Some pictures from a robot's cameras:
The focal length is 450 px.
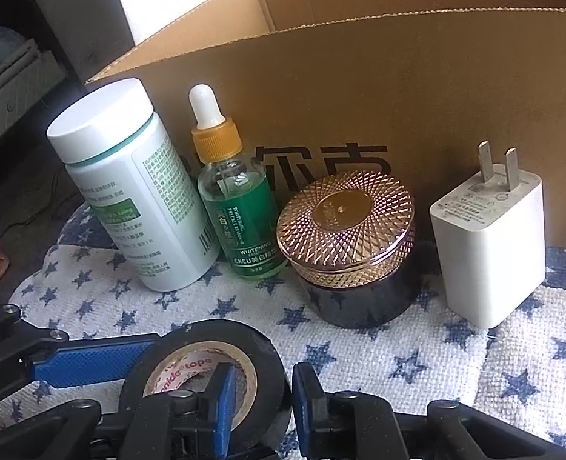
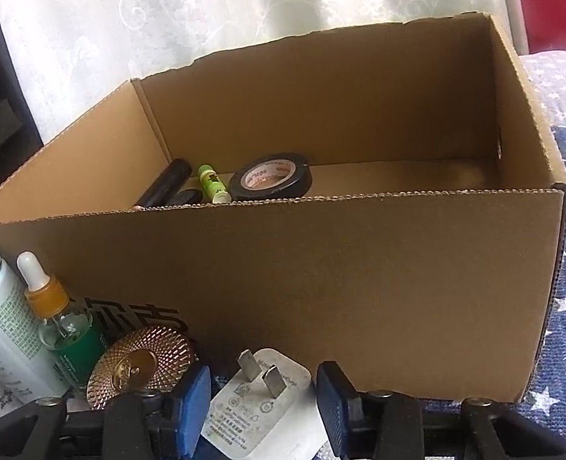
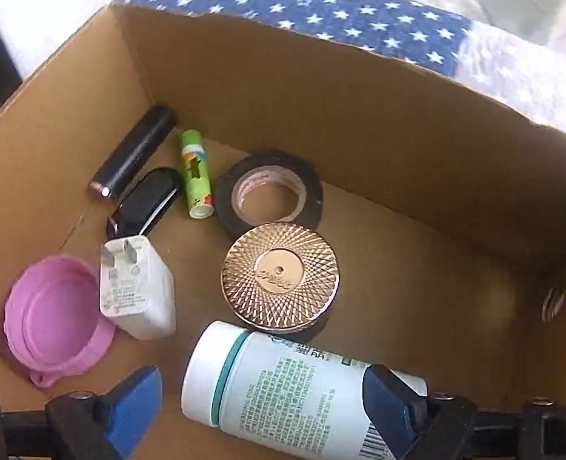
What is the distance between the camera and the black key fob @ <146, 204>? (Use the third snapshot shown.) 0.297 m
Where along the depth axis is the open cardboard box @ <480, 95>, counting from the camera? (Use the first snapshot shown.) 0.149 m
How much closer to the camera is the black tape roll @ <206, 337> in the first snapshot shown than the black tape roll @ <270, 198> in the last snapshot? 0.159 m
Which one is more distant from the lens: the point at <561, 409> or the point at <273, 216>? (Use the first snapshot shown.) the point at <273, 216>
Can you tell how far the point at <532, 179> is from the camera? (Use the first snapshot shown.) 0.146 m
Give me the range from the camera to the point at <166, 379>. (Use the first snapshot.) 0.147 m
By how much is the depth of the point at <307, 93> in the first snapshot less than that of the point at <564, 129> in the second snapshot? 0.132 m
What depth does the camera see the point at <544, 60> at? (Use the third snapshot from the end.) 0.128 m
